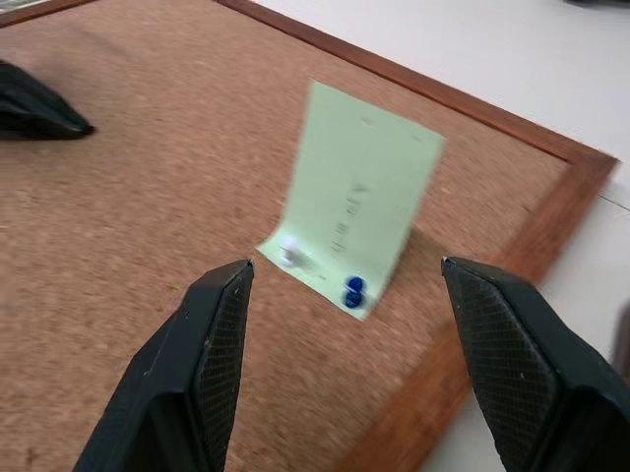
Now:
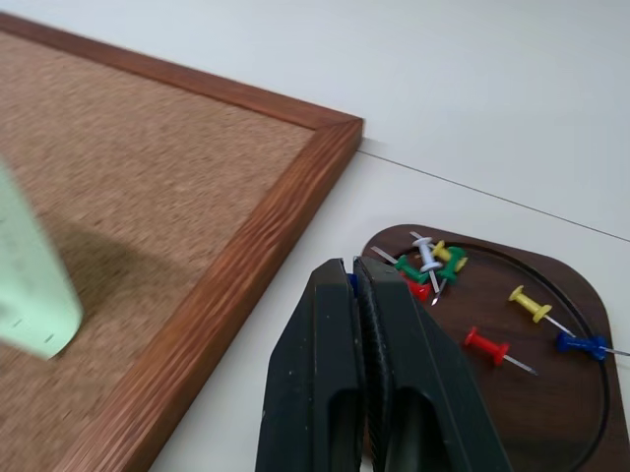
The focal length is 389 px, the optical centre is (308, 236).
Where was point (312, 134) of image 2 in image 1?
[565, 165]
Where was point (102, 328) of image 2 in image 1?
[398, 301]
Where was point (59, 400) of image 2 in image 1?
[370, 355]
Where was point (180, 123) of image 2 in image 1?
[434, 129]
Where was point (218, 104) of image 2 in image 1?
[465, 119]
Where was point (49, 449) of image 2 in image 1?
[370, 395]
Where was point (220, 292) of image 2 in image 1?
hidden
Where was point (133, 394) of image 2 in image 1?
[439, 367]
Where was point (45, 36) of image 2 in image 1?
[299, 31]
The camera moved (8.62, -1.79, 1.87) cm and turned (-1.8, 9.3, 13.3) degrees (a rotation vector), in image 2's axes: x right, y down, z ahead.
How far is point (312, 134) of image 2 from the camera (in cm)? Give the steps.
Same point in image 1: (565, 165)
Lens distortion: small
Without the rotation = (565, 165) rotated by (1.8, -9.3, -13.3) degrees = (463, 113)
Parallax in x = 463 - 312 = 151 px
Pixels from centre = 463 - 308 = 155 px
Depth = (focal length · move right - pixels from centre · move ahead) / parallax = (389 · 8.62 - 155 · 1.87) / 151 = (3353.18 - 289.85) / 151 = 3063.33 / 151 = 20.3 cm
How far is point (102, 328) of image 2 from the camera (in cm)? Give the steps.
Same point in image 1: (398, 301)
Lens distortion: small
Without the rotation = (398, 301) rotated by (1.8, -9.3, -13.3) degrees = (344, 272)
Parallax in x = 344 - 102 = 242 px
Pixels from centre = 344 - 308 = 36 px
Depth = (focal length · move right - pixels from centre · move ahead) / parallax = (389 · 8.62 - 36 · 1.87) / 242 = (3353.18 - 67.32) / 242 = 3285.86 / 242 = 13.6 cm
